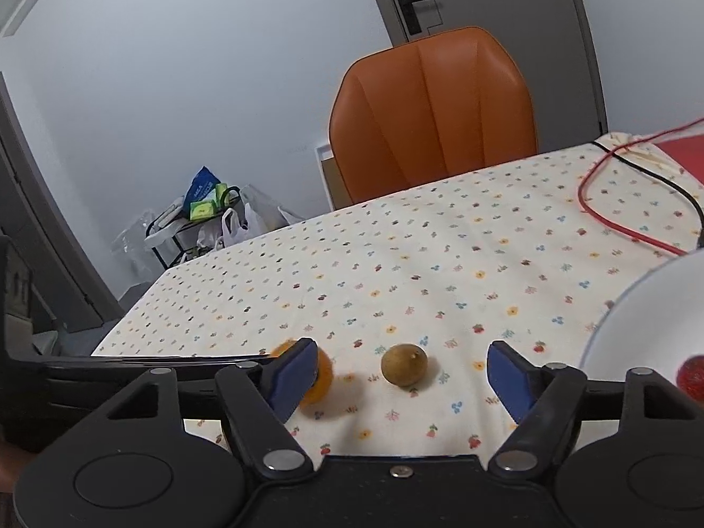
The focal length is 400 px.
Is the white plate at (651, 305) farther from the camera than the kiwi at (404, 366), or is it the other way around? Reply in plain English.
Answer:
Of the two, the white plate at (651, 305) and the kiwi at (404, 366), the farther is the kiwi.
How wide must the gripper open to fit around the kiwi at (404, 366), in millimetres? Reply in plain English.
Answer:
The breadth of the kiwi at (404, 366) is about 29 millimeters.
